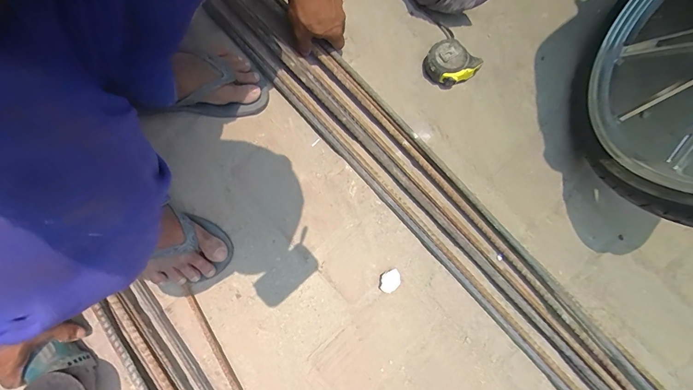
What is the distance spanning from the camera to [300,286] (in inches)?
22.76

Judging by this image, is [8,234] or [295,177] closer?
[8,234]

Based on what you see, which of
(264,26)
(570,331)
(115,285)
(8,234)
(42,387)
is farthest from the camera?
(264,26)

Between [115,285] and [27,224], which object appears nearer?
[27,224]

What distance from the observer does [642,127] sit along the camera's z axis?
676mm

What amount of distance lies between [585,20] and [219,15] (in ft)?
2.258

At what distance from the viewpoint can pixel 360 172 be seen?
0.591 m

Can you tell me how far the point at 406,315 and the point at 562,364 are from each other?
0.255 meters

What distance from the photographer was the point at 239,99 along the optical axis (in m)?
0.589

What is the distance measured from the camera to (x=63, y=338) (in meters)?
0.504

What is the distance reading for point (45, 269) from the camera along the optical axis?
0.174 meters

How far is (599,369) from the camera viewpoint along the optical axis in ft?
1.803

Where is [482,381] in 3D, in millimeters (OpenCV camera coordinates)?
(214, 293, 556)

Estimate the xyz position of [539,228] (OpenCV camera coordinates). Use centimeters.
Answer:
(32.7, 5.7, 59.9)

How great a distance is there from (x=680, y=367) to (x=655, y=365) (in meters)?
0.032

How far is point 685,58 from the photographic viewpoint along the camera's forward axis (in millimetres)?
547

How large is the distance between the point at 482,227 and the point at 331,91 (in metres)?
0.342

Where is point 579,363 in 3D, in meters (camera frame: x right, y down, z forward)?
(0.364, 0.263, 0.553)

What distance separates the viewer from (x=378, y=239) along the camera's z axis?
23.05 inches

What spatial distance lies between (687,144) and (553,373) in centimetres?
38.3

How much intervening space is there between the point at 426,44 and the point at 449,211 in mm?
310

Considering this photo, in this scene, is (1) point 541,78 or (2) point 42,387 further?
(1) point 541,78

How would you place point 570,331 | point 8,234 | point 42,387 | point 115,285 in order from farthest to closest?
point 570,331 → point 42,387 → point 115,285 → point 8,234
